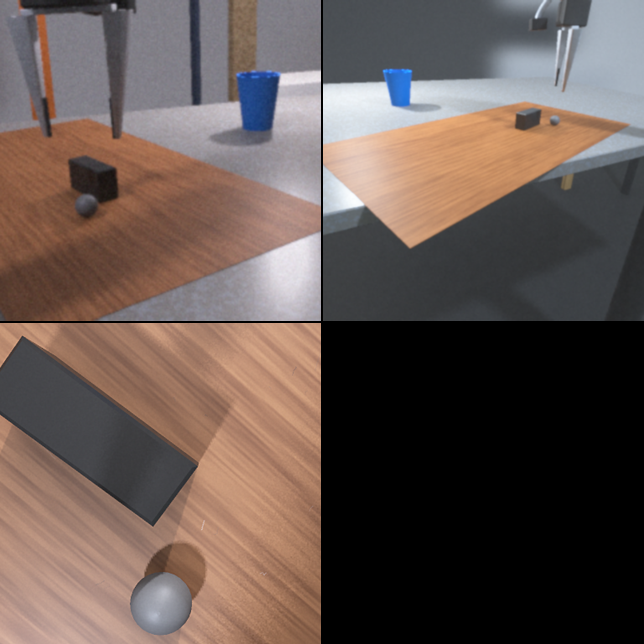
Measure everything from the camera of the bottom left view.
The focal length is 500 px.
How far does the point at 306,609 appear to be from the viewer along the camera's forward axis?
20.8 cm

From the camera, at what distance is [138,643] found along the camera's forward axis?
0.215 meters

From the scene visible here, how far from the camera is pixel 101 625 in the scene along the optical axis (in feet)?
0.708

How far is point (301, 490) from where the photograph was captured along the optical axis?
0.204 meters

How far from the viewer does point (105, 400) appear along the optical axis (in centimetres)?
17.0

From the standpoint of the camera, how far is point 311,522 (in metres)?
0.205

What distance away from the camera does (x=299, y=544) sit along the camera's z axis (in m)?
0.206

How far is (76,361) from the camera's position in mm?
208

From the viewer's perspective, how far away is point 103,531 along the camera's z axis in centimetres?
21.3
